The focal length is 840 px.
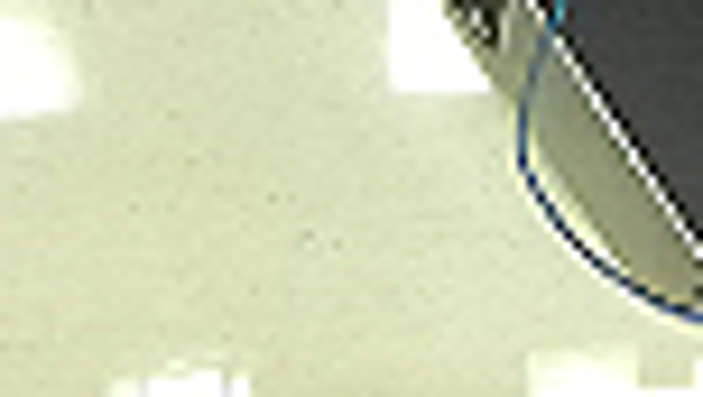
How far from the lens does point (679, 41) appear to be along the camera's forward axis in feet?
1.18

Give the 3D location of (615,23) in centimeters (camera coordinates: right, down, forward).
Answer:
(11.7, -7.9, 35.9)

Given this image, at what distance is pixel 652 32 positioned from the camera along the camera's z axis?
359 mm

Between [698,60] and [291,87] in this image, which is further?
[291,87]

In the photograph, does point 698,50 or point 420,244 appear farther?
point 420,244

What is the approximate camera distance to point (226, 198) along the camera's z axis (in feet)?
2.38

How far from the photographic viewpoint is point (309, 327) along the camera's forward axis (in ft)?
2.50

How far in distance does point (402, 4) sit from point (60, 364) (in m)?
0.42

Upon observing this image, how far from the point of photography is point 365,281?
74.8 centimetres

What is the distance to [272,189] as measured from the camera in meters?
0.72

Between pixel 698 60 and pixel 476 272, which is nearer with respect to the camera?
pixel 698 60

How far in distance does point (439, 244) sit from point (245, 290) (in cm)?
17.1

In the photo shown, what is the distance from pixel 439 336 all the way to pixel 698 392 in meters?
0.27

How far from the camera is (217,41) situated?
2.240 feet

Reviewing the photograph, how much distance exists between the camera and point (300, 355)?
2.528ft

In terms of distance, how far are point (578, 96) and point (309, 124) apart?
0.35m

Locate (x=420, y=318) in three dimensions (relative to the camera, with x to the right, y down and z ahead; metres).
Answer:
(0.063, 0.108, 0.759)

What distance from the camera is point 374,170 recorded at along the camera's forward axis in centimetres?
71.6

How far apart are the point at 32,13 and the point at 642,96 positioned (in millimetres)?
494

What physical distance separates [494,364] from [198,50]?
0.38 m

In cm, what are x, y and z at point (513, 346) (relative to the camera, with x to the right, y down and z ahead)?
(15.0, 13.7, 76.8)
